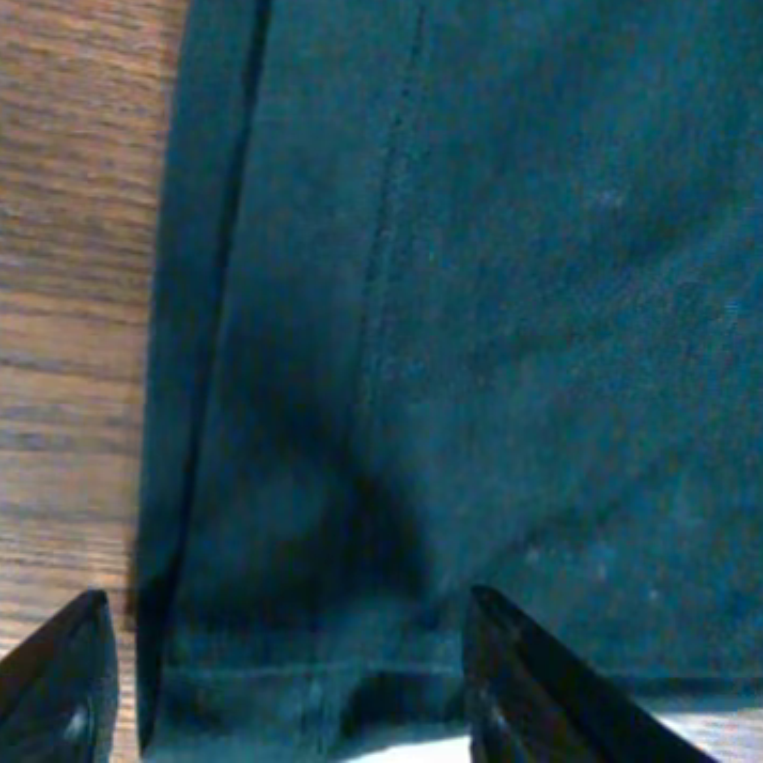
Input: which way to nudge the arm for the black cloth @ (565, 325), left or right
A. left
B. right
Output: B.
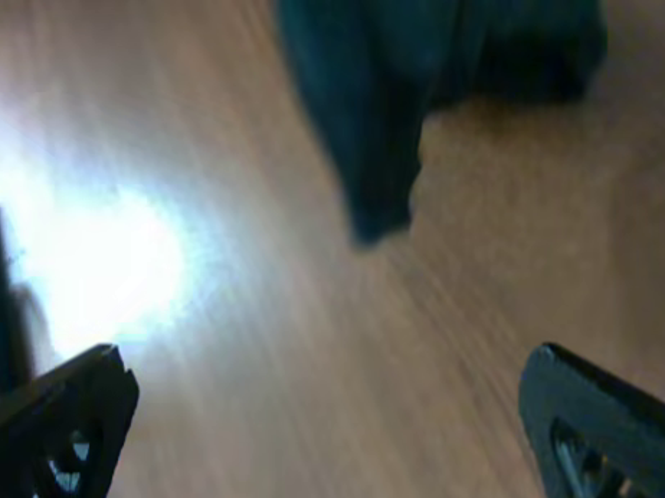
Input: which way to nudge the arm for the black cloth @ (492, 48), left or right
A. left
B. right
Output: B.
